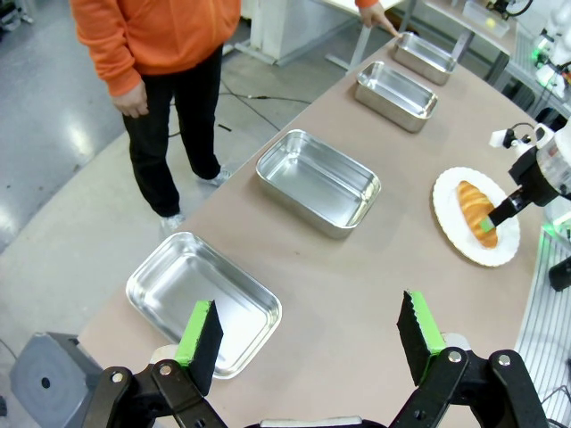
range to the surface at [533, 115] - 135.0 cm
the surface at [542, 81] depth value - 108.7 cm
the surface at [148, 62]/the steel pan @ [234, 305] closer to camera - the steel pan @ [234, 305]
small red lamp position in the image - no small red lamp in view
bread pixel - [473, 206]
